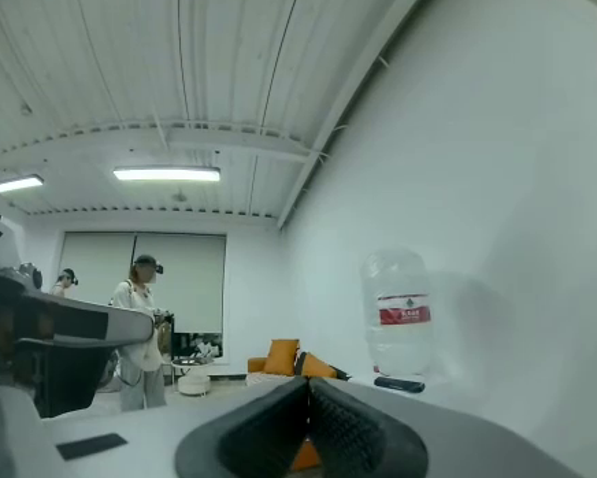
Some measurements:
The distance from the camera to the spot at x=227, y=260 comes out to 3.45 m.
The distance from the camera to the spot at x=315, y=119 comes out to 1.95 m.
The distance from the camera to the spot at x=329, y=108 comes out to 1.82 m.
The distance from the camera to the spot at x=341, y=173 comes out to 1.82 m.
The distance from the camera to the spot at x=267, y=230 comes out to 3.81 m.
